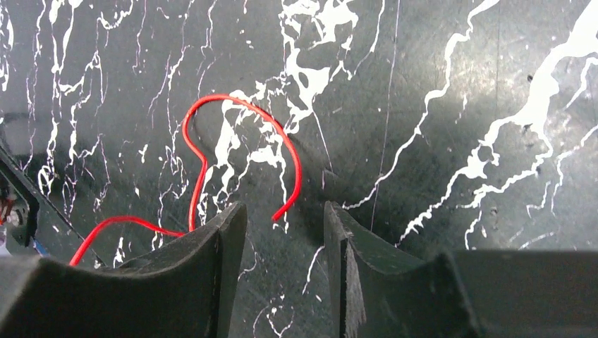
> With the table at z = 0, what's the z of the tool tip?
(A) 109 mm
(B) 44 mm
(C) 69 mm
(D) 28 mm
(D)
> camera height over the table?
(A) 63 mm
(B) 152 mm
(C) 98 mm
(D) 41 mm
(B)
